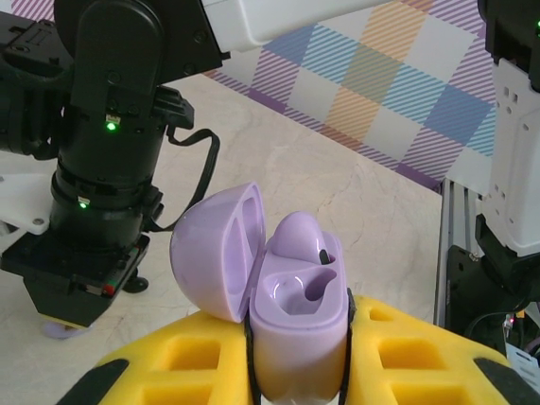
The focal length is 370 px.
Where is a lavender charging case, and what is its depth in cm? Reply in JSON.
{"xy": [232, 272], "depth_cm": 7.1}
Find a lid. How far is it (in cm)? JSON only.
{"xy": [217, 241], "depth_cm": 6.7}
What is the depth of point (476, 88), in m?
0.645
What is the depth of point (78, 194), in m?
0.219
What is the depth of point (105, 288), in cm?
23.5
